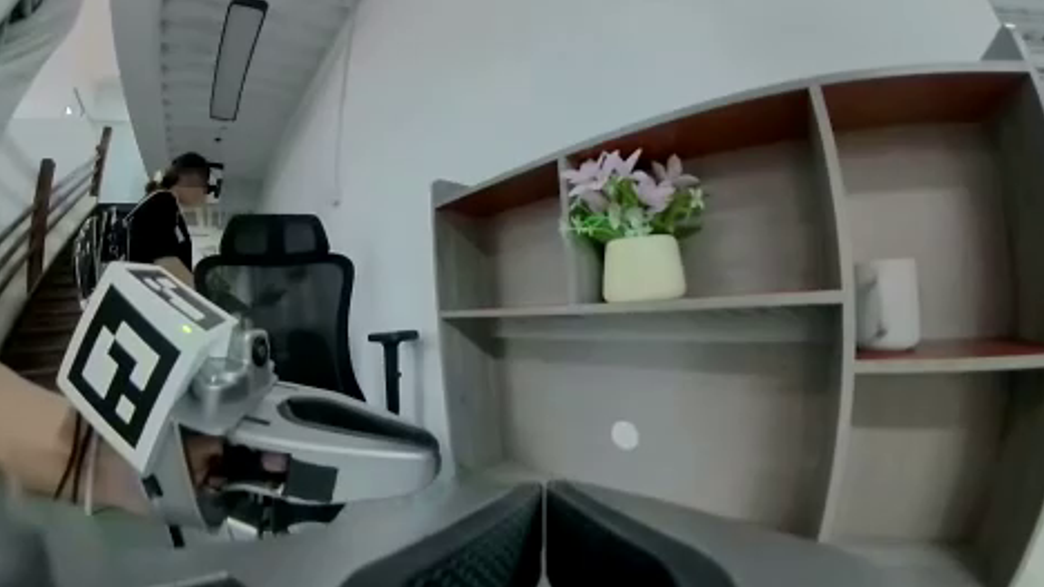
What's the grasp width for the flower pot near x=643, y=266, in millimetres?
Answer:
About 90 millimetres.
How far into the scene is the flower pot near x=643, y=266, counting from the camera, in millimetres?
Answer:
About 379 millimetres.
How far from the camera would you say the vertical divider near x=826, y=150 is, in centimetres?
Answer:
About 24.1 centimetres.
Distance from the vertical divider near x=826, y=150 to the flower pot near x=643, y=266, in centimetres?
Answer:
About 22.5 centimetres.
